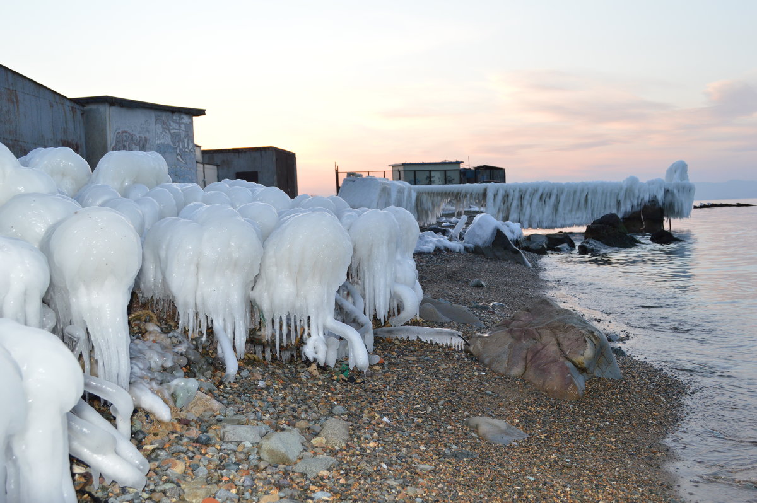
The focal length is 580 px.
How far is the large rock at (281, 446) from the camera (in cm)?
470.7
